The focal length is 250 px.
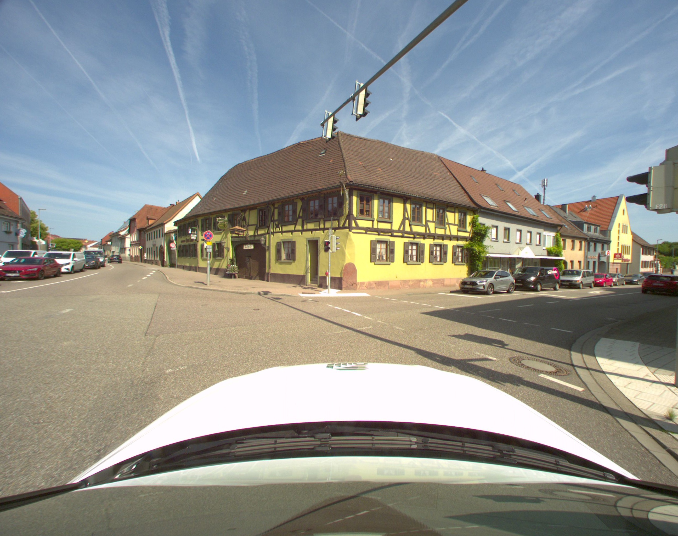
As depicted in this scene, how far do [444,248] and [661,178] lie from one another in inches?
629

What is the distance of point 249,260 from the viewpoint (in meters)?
23.7

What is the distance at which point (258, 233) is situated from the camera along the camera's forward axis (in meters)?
21.2

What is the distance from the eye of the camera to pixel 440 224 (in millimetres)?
18905

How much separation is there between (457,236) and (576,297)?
26.4ft

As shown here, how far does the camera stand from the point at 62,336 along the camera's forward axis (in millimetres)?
5080

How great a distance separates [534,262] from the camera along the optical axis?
26777mm

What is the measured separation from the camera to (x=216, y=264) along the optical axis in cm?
2430

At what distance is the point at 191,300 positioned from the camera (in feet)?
33.2

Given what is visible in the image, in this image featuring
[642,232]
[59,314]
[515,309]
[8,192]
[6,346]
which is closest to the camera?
[6,346]

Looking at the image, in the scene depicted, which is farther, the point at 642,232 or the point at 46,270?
the point at 642,232

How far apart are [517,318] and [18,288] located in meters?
21.8

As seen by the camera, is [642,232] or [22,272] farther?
[642,232]

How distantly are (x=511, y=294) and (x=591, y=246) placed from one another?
26.5 metres

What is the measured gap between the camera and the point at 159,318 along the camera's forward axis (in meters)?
6.81

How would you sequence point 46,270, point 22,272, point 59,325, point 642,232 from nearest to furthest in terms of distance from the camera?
point 59,325
point 22,272
point 46,270
point 642,232

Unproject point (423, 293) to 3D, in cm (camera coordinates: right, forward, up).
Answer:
(504, 1599, -167)

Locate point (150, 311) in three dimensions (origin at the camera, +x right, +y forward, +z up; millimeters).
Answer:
(-5972, 7826, -1359)

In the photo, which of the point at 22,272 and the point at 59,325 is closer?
the point at 59,325

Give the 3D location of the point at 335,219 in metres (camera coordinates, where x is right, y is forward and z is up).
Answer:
(-0.55, 16.98, 3.07)

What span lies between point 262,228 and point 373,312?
1488 cm

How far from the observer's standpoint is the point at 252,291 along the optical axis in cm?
1442

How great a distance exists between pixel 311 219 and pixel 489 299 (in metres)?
12.3
